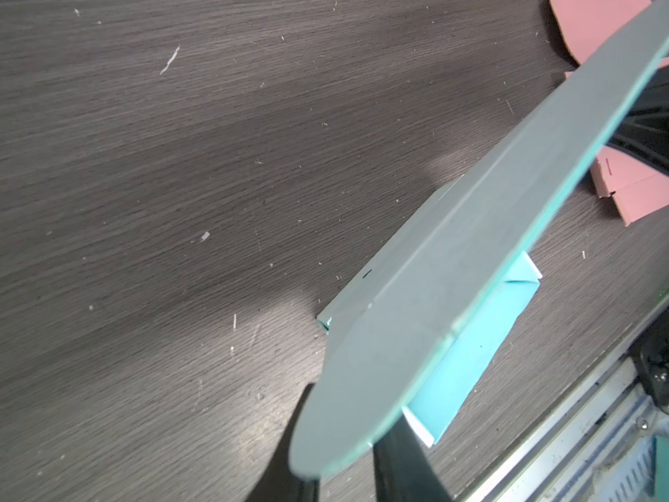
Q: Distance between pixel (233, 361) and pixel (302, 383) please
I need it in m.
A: 0.051 m
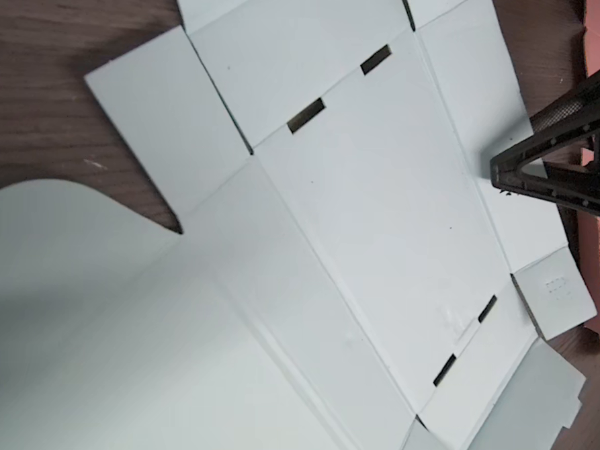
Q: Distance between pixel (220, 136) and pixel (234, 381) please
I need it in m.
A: 0.082 m
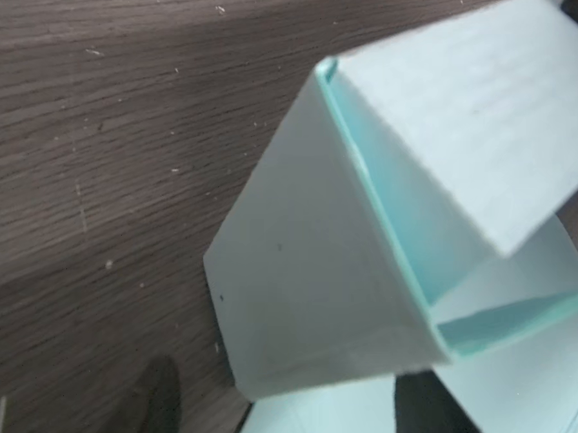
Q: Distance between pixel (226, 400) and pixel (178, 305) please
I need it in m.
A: 0.032 m
